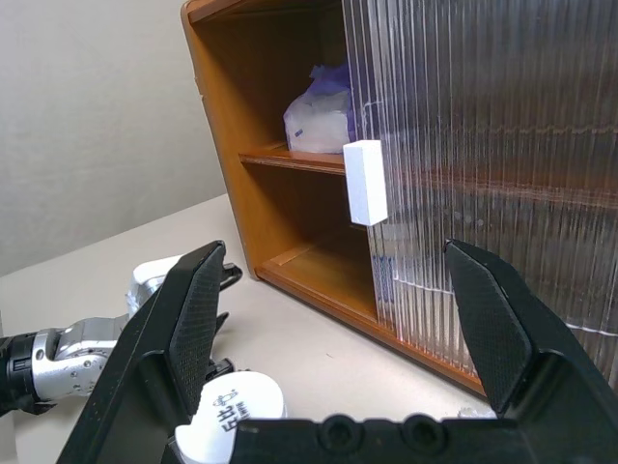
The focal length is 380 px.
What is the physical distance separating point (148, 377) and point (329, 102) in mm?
303

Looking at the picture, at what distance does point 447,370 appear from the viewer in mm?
294

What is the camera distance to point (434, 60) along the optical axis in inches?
8.18

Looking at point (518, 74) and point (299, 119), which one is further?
point (299, 119)

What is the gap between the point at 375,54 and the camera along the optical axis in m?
0.233

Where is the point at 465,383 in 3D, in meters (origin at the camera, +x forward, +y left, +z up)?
(0.292, -0.125, -0.117)

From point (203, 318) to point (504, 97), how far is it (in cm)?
18.4

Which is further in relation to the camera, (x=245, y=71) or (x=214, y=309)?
(x=245, y=71)

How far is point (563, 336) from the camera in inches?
2.68

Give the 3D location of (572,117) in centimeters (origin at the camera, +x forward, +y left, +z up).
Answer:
(17.4, -12.3, 5.3)

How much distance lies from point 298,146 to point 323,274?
146 mm

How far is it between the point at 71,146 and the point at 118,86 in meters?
0.178

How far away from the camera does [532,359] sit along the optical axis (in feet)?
0.221

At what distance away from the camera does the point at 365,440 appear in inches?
2.40

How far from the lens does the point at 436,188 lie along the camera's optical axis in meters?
0.240

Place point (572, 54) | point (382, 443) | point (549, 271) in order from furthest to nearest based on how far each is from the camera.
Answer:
point (549, 271), point (572, 54), point (382, 443)

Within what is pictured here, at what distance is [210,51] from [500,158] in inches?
11.74

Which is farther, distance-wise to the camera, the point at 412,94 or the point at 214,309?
the point at 412,94

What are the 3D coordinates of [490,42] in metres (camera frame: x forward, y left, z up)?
(0.185, -0.091, 0.093)

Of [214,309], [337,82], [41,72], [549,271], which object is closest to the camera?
[214,309]

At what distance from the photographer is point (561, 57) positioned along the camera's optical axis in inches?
6.59

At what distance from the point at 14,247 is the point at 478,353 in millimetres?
1058

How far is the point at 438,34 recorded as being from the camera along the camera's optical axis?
0.658 feet
